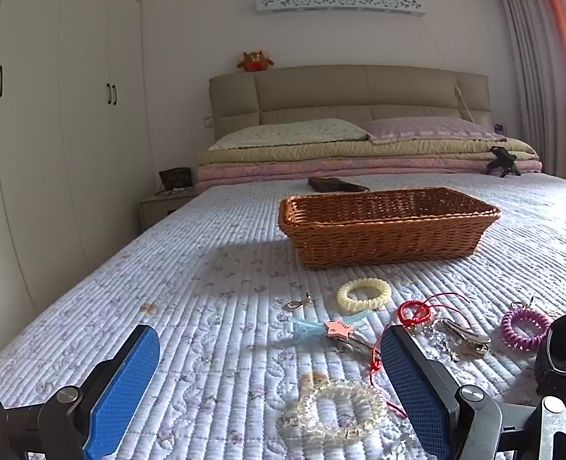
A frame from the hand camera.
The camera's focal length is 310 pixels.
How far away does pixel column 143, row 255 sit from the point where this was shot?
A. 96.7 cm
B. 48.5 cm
B
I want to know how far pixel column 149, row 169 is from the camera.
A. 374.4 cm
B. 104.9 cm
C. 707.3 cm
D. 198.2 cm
D
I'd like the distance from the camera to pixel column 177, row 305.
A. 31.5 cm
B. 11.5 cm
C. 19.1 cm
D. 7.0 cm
A
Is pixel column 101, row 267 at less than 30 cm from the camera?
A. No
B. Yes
A
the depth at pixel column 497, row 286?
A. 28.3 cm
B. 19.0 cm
A
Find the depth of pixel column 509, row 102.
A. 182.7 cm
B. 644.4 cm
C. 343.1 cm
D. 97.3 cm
A
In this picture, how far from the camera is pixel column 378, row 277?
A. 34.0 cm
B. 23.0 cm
A
